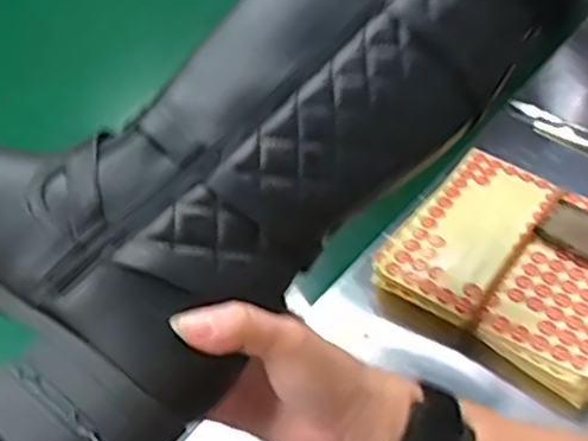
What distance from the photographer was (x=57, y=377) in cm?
34.0

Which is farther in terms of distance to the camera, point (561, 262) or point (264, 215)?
point (561, 262)

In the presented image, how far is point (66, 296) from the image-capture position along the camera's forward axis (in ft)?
1.154

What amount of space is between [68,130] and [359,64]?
1.039 metres

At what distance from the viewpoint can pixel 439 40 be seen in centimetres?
42.8

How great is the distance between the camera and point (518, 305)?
547 millimetres

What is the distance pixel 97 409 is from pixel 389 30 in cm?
25.5

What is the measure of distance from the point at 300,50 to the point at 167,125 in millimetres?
86

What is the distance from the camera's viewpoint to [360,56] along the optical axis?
1.377 ft

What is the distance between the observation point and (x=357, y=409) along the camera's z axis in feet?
1.251

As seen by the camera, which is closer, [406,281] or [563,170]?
[406,281]

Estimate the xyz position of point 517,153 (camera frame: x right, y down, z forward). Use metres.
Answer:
(0.208, -0.064, 0.700)

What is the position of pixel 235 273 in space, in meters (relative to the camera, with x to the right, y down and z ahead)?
(-0.029, 0.025, 0.373)

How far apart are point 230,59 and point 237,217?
89 millimetres

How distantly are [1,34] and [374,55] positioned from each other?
1036 millimetres

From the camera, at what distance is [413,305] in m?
0.560

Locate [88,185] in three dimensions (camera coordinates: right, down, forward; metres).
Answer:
(-0.100, -0.018, 0.363)

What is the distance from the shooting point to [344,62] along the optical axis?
41.6cm

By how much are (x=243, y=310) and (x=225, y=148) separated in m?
0.086

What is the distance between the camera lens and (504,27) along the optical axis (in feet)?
1.547

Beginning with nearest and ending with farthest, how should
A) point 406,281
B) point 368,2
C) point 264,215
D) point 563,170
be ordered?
point 264,215 → point 368,2 → point 406,281 → point 563,170

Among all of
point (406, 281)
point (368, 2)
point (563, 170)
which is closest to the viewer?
point (368, 2)

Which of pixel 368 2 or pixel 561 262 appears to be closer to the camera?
pixel 368 2
